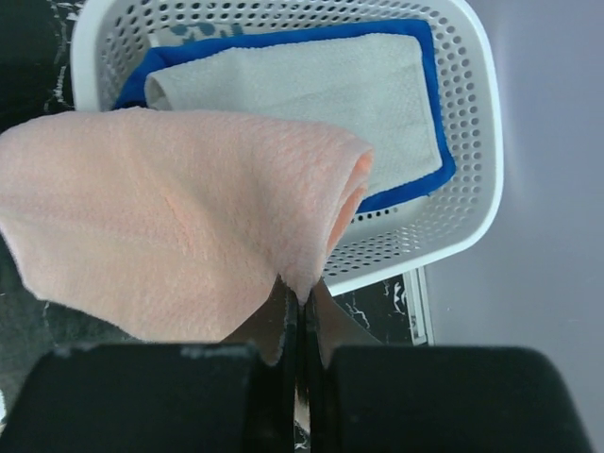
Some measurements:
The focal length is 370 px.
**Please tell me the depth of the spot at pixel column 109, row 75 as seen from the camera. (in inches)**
about 9.3 in

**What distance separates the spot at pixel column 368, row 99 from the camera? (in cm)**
about 31.5 cm

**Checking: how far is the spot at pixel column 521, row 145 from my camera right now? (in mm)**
about 353 mm

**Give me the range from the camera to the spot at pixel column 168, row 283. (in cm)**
about 16.6 cm

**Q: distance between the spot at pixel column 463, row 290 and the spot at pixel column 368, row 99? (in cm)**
about 27.6 cm

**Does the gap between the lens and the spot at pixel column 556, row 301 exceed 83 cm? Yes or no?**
no

